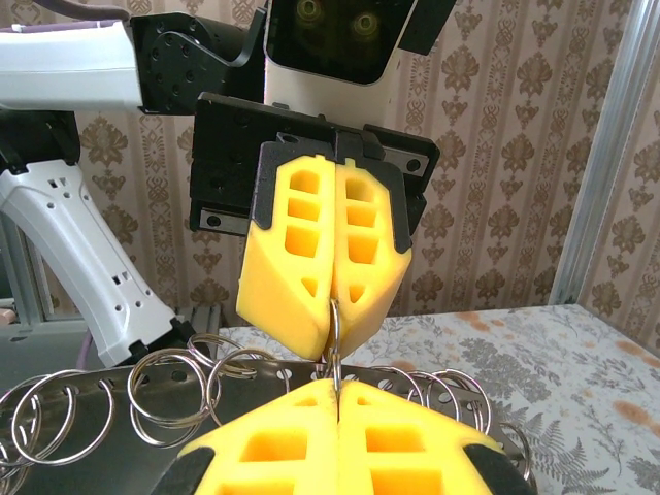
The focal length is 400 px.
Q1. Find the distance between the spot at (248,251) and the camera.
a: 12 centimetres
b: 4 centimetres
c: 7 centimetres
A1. a

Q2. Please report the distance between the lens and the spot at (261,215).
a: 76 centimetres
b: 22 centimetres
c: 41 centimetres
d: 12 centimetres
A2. d

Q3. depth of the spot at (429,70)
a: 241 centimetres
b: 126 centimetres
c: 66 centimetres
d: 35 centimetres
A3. c

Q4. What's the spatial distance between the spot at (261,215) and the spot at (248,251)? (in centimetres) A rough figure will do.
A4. 1 centimetre

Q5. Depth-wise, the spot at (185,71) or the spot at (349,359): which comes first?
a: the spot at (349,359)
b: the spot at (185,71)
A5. b

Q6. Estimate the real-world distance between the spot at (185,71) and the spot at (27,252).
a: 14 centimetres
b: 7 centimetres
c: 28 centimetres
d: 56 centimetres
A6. d

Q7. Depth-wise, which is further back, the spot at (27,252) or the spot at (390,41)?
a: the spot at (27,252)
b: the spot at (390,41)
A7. a

